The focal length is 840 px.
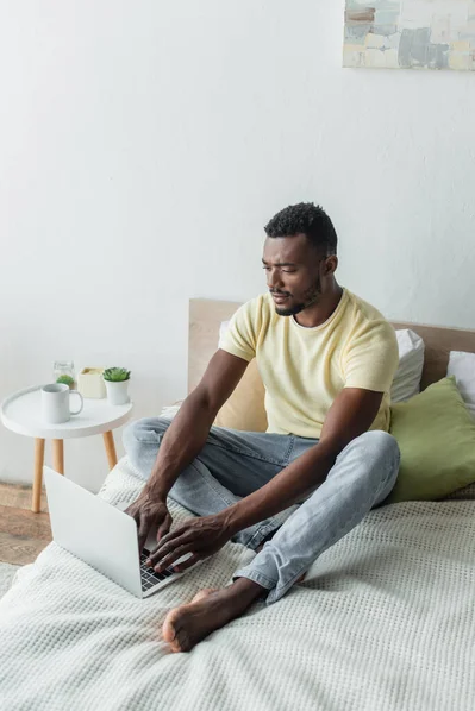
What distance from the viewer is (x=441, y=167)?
2.22 m

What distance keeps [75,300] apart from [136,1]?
906 millimetres

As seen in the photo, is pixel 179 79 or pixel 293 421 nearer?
pixel 293 421

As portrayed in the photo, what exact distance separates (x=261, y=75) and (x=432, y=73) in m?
0.47

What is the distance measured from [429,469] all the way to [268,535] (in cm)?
38

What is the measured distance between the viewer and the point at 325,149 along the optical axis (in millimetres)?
2313

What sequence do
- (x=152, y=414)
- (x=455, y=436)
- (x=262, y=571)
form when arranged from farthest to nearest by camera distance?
(x=152, y=414) > (x=455, y=436) > (x=262, y=571)

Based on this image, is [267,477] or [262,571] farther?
[267,477]

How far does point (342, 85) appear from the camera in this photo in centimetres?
225

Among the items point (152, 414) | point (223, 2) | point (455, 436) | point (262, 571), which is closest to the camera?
point (262, 571)

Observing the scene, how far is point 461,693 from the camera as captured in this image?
1.27 m

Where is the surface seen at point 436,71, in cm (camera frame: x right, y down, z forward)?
(51, -73, 216)

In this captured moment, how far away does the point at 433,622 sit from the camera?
143 cm

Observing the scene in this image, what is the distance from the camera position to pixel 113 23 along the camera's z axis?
2420mm

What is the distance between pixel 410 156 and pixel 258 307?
24.1 inches

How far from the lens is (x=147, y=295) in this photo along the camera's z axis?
2599 millimetres

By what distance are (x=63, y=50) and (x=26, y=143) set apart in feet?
0.99

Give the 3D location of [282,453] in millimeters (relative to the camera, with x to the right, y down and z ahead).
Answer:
(108, 234, 2012)

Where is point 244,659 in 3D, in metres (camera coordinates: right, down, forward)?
(0.01, 0.48, 1.33)

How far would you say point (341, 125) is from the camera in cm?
228

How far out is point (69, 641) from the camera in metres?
1.39

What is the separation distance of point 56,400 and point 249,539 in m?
0.84

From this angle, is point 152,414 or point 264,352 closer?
point 264,352
